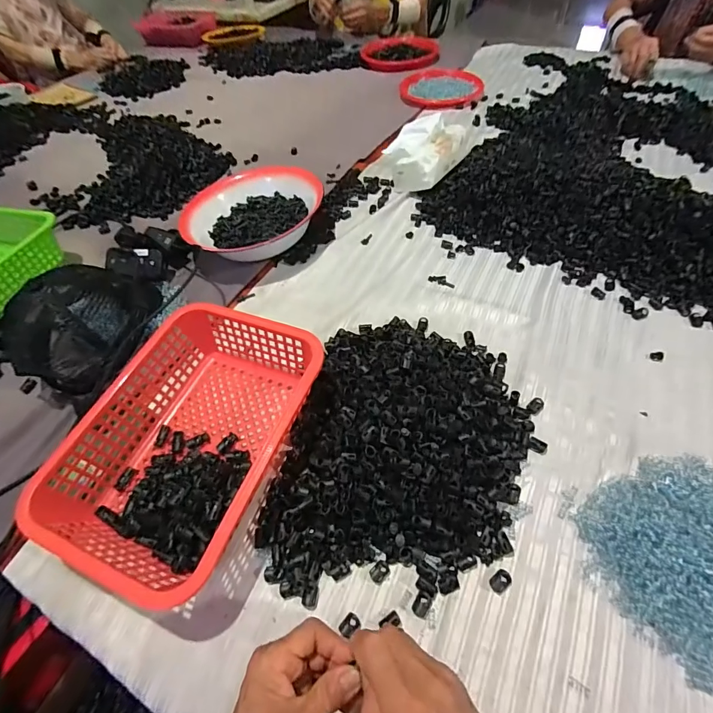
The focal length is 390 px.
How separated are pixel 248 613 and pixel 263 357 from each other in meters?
0.28

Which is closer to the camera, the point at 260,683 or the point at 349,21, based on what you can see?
the point at 260,683

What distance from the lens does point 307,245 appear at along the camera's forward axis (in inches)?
27.59

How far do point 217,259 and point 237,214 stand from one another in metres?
0.13

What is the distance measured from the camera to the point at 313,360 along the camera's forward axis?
444mm

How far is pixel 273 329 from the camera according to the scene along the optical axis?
48.5 cm

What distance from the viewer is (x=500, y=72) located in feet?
3.68

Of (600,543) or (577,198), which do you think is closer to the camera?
(600,543)

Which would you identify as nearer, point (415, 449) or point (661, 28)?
point (415, 449)

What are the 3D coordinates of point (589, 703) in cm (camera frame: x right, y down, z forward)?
(19.3, 28.7, 32.6)

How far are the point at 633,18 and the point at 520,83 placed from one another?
379 millimetres

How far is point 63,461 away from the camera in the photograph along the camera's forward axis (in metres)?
0.41

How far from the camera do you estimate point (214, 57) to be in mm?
1370

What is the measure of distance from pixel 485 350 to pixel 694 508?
0.891 ft

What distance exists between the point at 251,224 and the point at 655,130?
870 mm

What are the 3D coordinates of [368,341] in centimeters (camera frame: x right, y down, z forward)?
(1.7, -2.0, 54.7)

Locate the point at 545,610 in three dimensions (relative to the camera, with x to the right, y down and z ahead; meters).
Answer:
(0.175, 0.235, 0.364)

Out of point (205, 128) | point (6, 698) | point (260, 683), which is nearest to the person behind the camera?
point (260, 683)

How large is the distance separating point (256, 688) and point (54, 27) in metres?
2.16

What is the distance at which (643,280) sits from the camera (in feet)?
1.92

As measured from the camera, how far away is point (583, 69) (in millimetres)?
1073

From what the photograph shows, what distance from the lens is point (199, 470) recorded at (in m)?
0.45

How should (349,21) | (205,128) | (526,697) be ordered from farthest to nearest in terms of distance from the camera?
(349,21) > (205,128) > (526,697)
